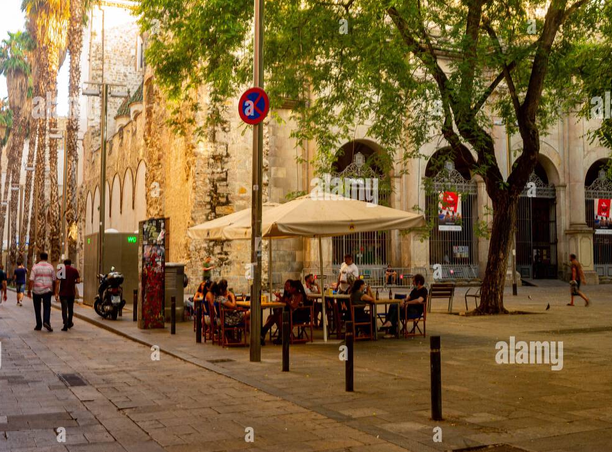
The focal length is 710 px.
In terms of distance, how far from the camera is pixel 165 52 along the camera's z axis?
17357 millimetres

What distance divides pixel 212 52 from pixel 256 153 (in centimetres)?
667

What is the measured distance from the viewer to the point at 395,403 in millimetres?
7442

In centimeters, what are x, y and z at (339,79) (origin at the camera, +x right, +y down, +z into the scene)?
(83, -360, 1751)

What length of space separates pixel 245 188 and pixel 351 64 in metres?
11.4

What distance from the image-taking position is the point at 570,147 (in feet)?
115

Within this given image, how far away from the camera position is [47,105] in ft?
112

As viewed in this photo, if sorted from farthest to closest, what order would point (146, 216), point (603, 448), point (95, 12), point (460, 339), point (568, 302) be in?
1. point (95, 12)
2. point (146, 216)
3. point (568, 302)
4. point (460, 339)
5. point (603, 448)

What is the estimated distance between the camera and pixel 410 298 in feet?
45.2

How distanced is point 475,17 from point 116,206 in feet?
96.1

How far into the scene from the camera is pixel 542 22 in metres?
18.7

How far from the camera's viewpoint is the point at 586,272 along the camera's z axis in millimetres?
34639

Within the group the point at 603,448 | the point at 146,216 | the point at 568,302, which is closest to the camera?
the point at 603,448

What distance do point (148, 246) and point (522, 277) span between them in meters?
23.2

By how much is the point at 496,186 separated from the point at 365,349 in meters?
7.81

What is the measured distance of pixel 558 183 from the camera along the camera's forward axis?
35166 millimetres

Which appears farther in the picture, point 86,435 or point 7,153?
point 7,153

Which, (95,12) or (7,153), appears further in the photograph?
(7,153)

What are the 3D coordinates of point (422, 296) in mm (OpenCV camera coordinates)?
(2282, 1376, 13840)

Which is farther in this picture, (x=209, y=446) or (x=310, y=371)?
(x=310, y=371)

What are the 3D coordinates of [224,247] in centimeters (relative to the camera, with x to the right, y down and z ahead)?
(-305, 79, 2715)

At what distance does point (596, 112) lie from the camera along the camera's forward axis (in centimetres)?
1525

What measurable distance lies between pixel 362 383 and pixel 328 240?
20238 millimetres
